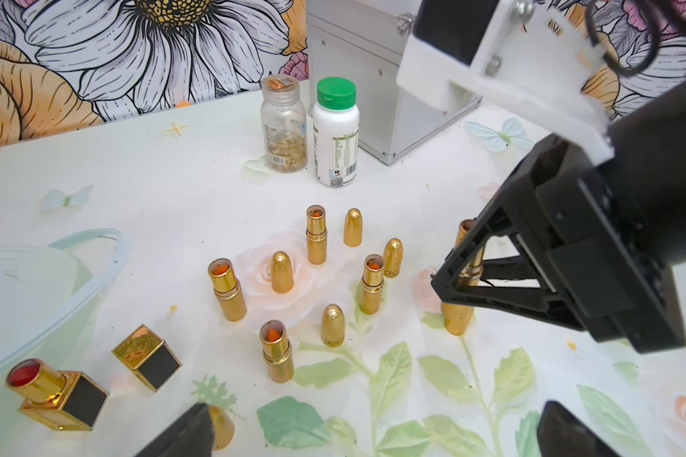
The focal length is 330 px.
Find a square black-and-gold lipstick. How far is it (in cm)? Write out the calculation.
Pixel: (59, 400)
Endpoints: (9, 372), (97, 416)
Size in pixels = sqrt((97 - 9)^2 + (416 - 372)^2) = 98 px
Real size ≈ 6.0 cm
Distance from the camera = focal length * real size / size in pixels = 330 * 6.0 / 98 = 20.2 cm
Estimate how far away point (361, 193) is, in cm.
40.6
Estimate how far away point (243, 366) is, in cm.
25.9
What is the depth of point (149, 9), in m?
0.431
